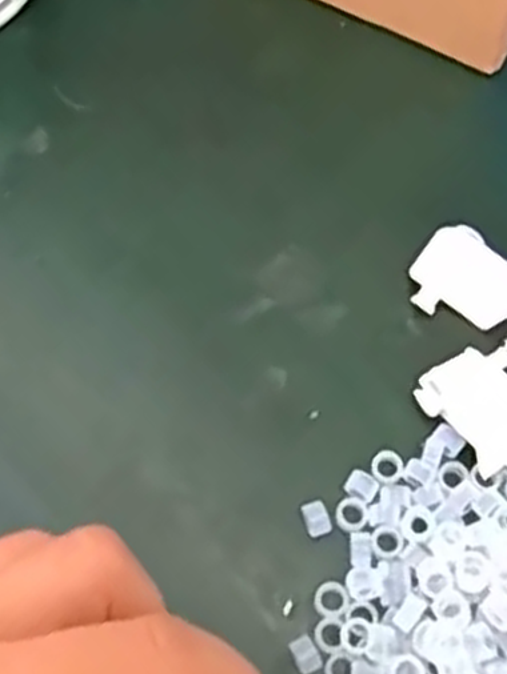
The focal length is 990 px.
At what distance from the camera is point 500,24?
30.4cm

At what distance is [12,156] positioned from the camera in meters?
0.324

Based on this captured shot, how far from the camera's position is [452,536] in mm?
264

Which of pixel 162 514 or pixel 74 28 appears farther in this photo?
pixel 74 28

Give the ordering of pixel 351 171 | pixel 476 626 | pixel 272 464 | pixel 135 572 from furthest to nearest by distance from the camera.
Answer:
pixel 351 171 > pixel 272 464 > pixel 476 626 > pixel 135 572

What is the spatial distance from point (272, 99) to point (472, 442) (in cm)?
13.4

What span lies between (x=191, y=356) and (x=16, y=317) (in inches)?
2.12

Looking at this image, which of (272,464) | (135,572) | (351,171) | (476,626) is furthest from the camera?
(351,171)

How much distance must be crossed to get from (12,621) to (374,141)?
0.631 feet

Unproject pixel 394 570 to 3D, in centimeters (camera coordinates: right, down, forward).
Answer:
(3.7, 6.0, 26.7)

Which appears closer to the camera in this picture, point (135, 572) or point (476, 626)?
point (135, 572)

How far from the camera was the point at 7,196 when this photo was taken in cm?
31.8

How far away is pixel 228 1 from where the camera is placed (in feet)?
1.146

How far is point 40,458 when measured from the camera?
11.30 inches

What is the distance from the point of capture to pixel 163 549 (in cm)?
27.6

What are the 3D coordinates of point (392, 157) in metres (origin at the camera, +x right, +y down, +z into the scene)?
(0.046, -0.059, 0.321)

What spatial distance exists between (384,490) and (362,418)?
22 mm

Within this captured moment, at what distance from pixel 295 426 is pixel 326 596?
0.047 meters

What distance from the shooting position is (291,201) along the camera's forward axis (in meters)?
0.317

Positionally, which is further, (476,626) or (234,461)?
(234,461)

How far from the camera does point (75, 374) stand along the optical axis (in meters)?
0.294

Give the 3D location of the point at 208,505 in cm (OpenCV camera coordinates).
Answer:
(-1.2, 4.6, 28.1)

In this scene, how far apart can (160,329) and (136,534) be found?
59 millimetres
